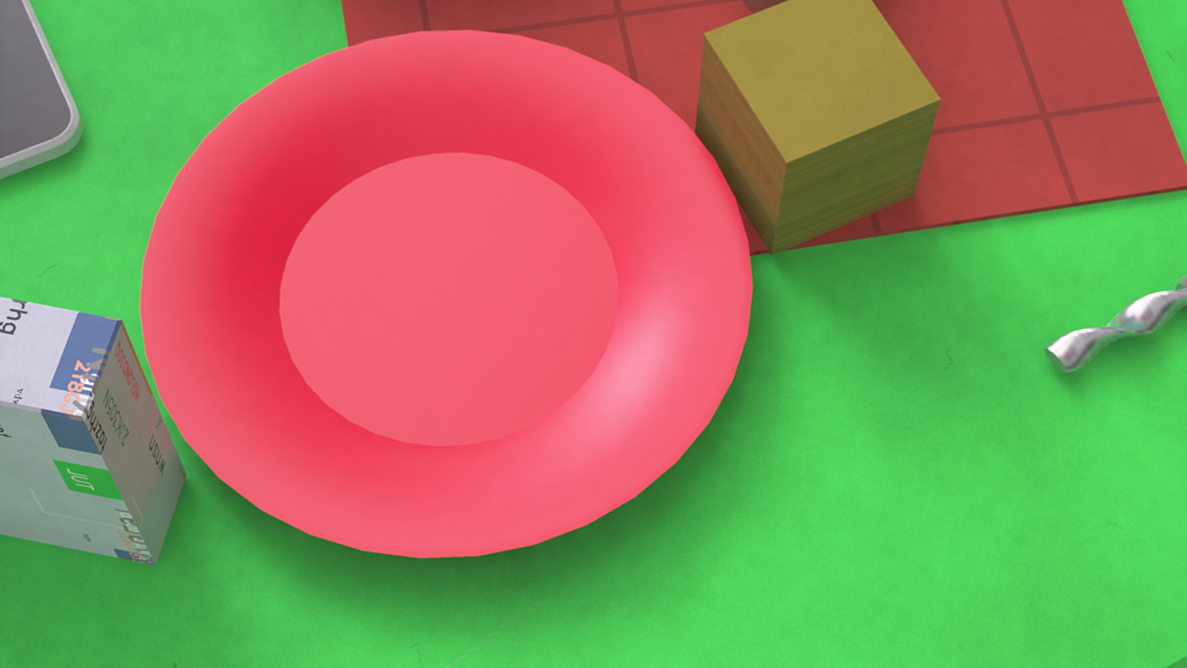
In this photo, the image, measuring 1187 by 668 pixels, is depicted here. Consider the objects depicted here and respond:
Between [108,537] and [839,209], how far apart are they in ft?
0.724

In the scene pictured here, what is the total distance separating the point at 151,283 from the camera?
0.542 metres

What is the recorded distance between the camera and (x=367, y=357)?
0.543 metres

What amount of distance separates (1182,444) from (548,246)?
0.184 m

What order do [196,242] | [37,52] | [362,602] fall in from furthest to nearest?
[37,52] > [196,242] > [362,602]

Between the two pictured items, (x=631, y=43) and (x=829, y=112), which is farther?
(x=631, y=43)

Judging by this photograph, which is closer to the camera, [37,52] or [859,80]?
[859,80]

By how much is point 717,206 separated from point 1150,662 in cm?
17.0

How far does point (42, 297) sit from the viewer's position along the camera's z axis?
0.559 meters

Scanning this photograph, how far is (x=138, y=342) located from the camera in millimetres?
552

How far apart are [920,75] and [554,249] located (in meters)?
0.113

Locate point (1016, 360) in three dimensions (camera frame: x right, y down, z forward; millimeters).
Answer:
(118, 7, 551)

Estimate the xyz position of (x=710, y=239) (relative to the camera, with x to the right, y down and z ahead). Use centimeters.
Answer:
(3.3, -2.7, 55.1)

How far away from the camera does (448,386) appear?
1.767 ft

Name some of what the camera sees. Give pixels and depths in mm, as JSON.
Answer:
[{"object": "block", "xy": [813, 116], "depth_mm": 530}]

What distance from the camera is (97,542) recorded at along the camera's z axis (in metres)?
0.513

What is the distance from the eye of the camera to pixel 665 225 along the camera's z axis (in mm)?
556

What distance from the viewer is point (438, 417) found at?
0.534 meters
